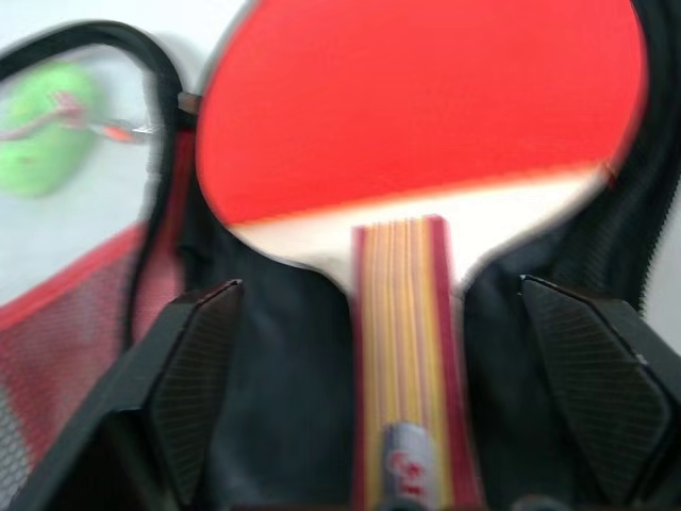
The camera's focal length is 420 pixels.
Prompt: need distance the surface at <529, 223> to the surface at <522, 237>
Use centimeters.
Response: 0.5 centimeters

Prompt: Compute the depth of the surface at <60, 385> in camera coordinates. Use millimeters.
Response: 169 millimeters

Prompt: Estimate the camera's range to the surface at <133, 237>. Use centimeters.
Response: 18.4 centimeters

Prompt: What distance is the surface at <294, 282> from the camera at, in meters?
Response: 0.138 meters

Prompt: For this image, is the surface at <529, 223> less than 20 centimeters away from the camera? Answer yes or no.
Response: yes

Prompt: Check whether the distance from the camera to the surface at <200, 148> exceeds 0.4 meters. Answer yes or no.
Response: no

